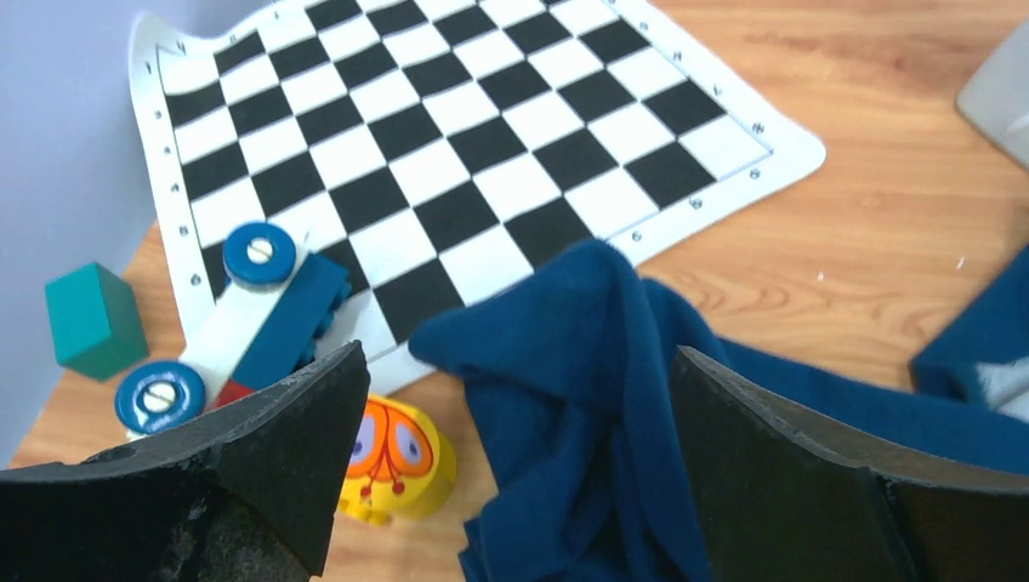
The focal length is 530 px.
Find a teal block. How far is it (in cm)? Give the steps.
Location: (91, 300)
Endpoints: (79, 268), (108, 377)
Span in the image = √((108 − 79)² + (377 − 268)²) = 113 px
Physical span ≈ 5.6 cm
Depth = focal length × physical span / span in the image = 530 × 5.6 / 113 = 26.3 cm
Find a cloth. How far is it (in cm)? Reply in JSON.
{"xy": [558, 352], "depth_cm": 19.3}
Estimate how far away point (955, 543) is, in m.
0.054
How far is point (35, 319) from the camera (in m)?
0.274
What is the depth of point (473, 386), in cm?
22.1
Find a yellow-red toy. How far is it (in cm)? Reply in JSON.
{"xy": [402, 472], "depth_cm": 18.7}
